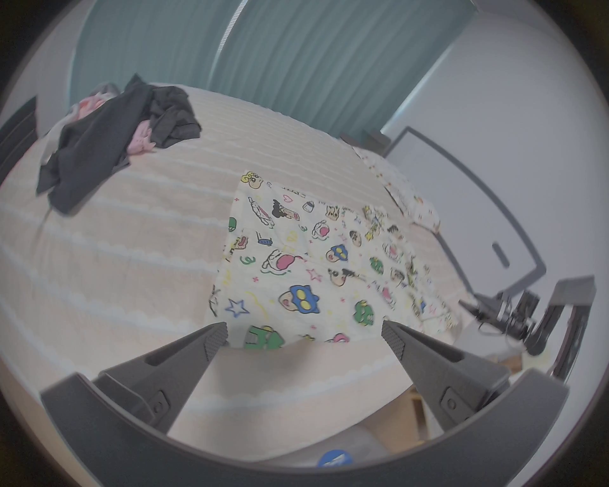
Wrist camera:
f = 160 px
Depth of the spot at (316, 370) from the viewer?
=> 0.17 metres
Please identify which of the spot at (337, 285) and the spot at (442, 269) is nearest the camera.
=> The spot at (337, 285)
Give the depth of the spot at (426, 263) relative to the camera.
=> 0.54 metres
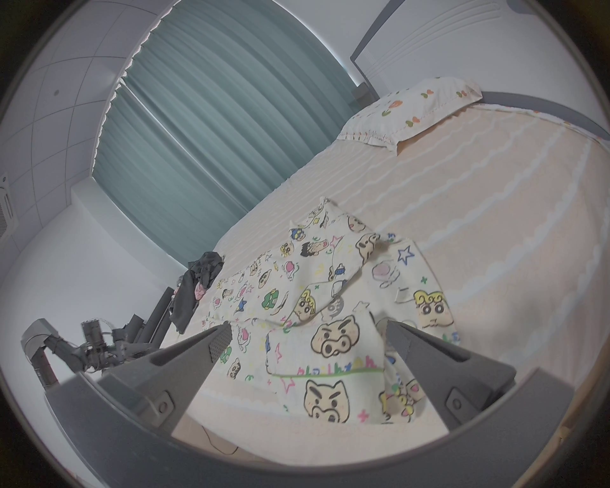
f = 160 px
Depth of the spot at (278, 299) from the viewer?
=> 0.31 metres
Please identify which of the spot at (342, 98) and the spot at (409, 161) is nearest the camera.
=> The spot at (409, 161)
Give the depth of the spot at (206, 174) relative to the camera.
=> 1.52 metres
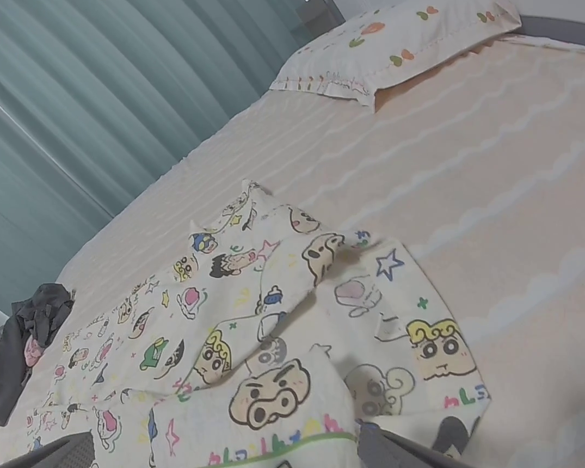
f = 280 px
Depth of the spot at (35, 224) from the viewer?
=> 1.41 metres
Please identify which of the spot at (87, 123) and the spot at (460, 228) is nearest the camera.
=> The spot at (460, 228)
Give the depth of the spot at (238, 249) relative to the camera.
=> 0.35 metres
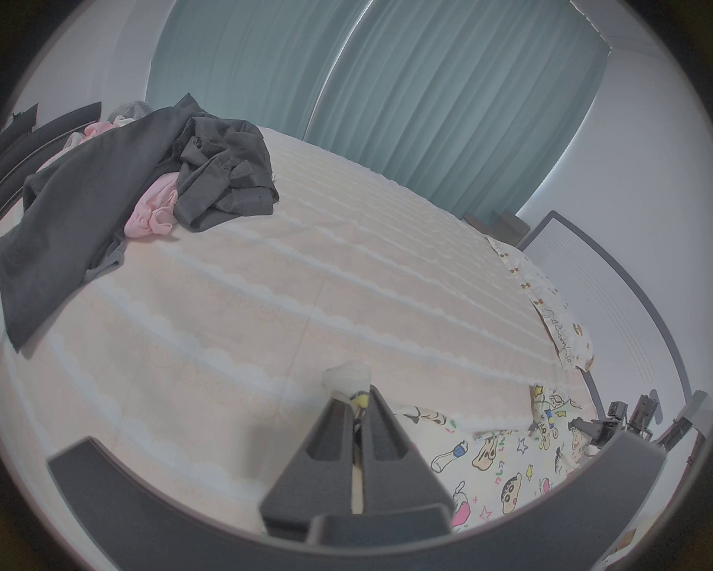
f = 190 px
Depth of the spot at (274, 220) from the viewer?
=> 0.27 metres
Please identify which of the spot at (178, 273) and the spot at (208, 410) is nearest the camera.
=> The spot at (208, 410)
Give the depth of the spot at (228, 364) relative to the camera.
=> 0.12 metres
